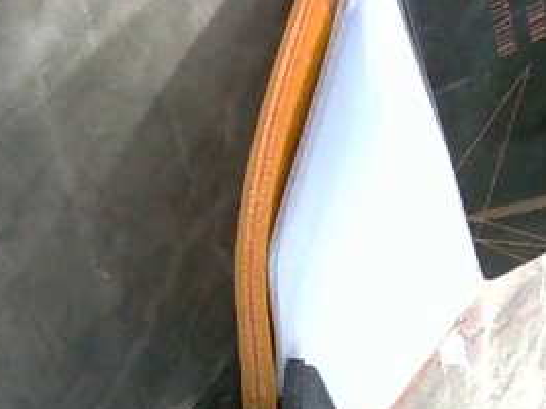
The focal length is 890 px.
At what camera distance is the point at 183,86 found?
5.02 inches

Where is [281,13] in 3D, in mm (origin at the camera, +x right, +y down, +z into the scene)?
(1, -28, 135)

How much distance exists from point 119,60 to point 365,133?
5.0cm

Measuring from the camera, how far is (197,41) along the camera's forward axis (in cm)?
12.6

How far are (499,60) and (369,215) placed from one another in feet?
0.118

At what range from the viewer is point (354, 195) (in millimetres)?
159

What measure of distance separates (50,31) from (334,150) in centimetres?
5.5

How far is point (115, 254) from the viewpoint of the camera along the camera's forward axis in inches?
5.08

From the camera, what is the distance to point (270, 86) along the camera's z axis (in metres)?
0.131

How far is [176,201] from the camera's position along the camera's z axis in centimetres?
13.4

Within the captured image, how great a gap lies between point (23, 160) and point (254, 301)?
39mm

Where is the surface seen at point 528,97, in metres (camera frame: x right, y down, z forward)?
(0.046, -0.019, 0.159)

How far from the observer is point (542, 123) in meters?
0.164

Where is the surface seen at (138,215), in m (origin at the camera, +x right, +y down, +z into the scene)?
(-0.019, 0.002, 0.130)

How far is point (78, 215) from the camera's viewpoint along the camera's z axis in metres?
0.123

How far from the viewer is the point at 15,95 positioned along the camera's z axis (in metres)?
0.110

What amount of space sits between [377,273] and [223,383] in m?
0.056
